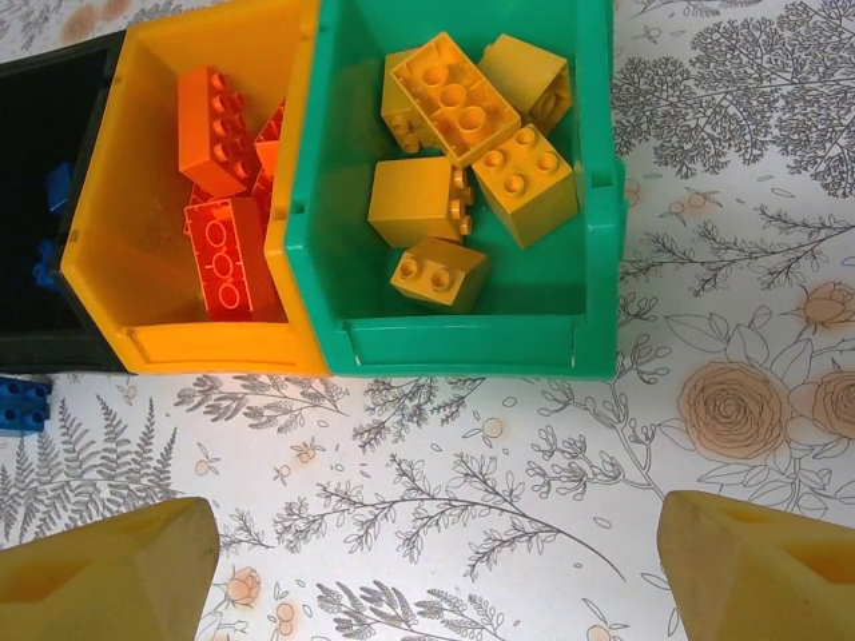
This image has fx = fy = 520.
Would a robot that picked up the blue lego at (24, 410) and carried it to the green bin at (544, 317) need to move it farther from the camera or closer to the camera? Answer: Closer.
Consider the red-orange lego at (215, 154). Is the blue lego at (24, 410) to its right or its left in the image? Answer: Left.
On screen, must the red-orange lego at (215, 154) move down or up to reach the green bin at (544, 317)? Answer: Down.
Compared with the green bin at (544, 317), is the blue lego at (24, 410) on the right or the left in the picture? Answer: Left.
